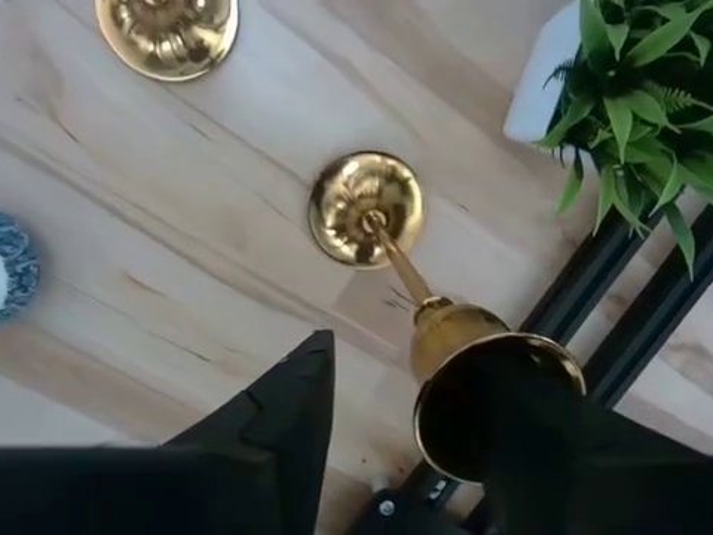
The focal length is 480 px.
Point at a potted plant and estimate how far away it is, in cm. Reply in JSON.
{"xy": [688, 112], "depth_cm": 15.3}
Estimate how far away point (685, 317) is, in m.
0.303
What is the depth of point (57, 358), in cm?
26.1
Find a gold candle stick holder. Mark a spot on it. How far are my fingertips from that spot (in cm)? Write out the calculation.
Where the fingertips would meet: at (398, 351), depth ≈ 10.9 cm
Gold candle stick holder: at (170, 36), depth ≈ 22.5 cm
Forward = object depth - fingertip depth = 22.5 - 10.9 = 11.6 cm
Right of the fingertips ≈ -9.6 cm
Down from the fingertips ≈ -12.8 cm
Total distance = √(forward² + right² + down²) = √(11.6² + (-9.6)² + (-12.8)²) = 19.8 cm
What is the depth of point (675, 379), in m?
0.312
